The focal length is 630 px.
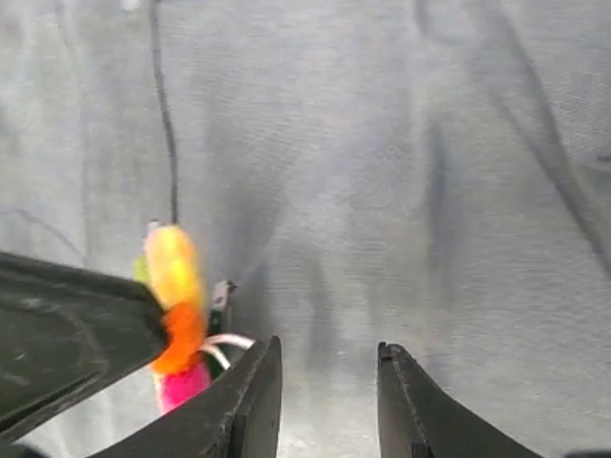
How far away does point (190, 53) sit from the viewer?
232 mm

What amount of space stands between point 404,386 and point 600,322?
0.070 m

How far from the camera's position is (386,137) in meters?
0.184

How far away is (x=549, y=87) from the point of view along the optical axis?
0.485 feet

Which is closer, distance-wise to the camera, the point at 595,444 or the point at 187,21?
the point at 595,444

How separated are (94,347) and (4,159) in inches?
8.50

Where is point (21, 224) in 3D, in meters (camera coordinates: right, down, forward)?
(-0.139, -0.002, 0.317)

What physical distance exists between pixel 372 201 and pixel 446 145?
3.0cm

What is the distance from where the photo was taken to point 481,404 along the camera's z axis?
174mm

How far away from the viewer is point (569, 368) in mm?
156

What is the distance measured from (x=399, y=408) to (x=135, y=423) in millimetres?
214

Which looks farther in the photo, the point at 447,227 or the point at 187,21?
the point at 187,21

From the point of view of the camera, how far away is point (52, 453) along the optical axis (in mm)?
337

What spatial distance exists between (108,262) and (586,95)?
21.0 centimetres

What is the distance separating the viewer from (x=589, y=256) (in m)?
0.149

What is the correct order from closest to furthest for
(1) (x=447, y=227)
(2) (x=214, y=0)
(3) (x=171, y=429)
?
1. (3) (x=171, y=429)
2. (1) (x=447, y=227)
3. (2) (x=214, y=0)

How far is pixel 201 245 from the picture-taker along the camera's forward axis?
24.3 cm

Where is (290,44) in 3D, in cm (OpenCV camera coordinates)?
(-0.5, -5.8, 20.4)

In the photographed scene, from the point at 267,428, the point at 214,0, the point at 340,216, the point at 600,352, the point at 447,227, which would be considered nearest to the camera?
the point at 267,428

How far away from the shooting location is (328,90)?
0.196 m

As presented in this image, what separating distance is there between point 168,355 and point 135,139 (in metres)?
0.132

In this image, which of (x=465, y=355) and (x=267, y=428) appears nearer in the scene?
(x=267, y=428)

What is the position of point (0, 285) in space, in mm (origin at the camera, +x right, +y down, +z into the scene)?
(-62, 12, 131)
